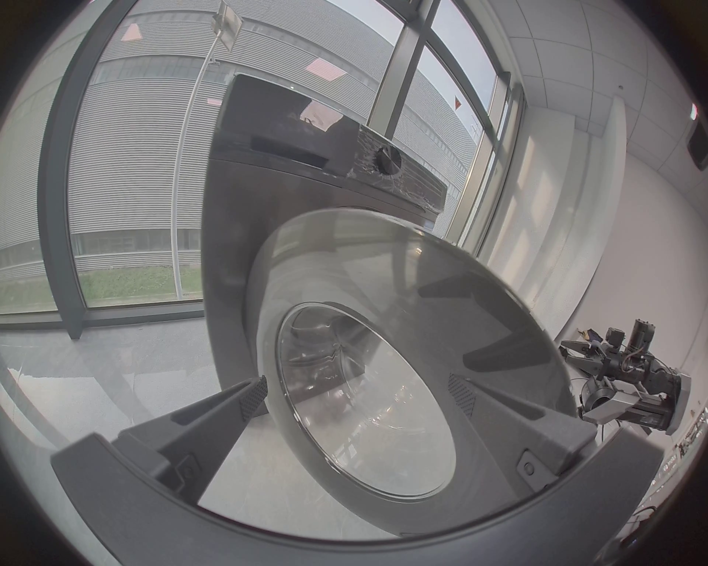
The surface at x=184, y=299 is at a depth of 783 mm.
The distance of the surface at x=277, y=116 from the surface at x=214, y=352 is about 419 mm.
Of the surface at x=326, y=190 and the surface at x=277, y=116, the more remote from the camera is the surface at x=326, y=190.
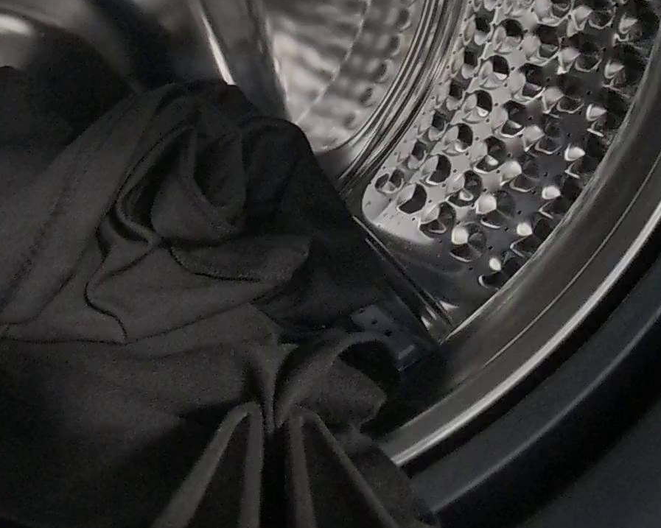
The surface at x=503, y=498 is at a depth of 85 mm.
The distance of the surface at x=299, y=103 from the surface at x=503, y=498 is about 262 mm.
Of the surface at x=468, y=144 and the surface at x=322, y=237, the more remote from the camera is the surface at x=468, y=144.
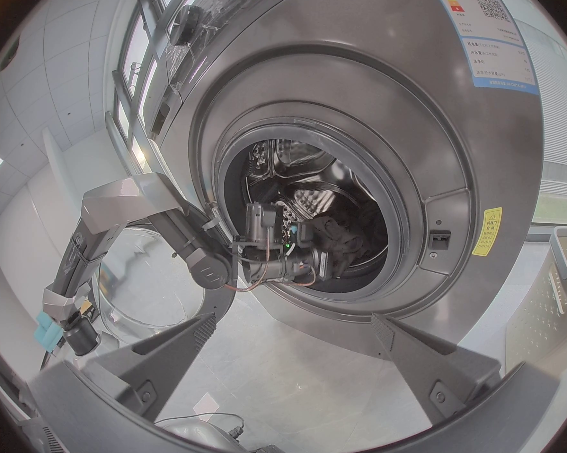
The surface at x=220, y=292 is at a depth of 392 mm.
The distance of the surface at x=298, y=95 from the surface at x=351, y=316 is about 374 mm.
Of the surface at x=384, y=98 and the surface at x=331, y=357, the more remote from the camera is the surface at x=331, y=357.
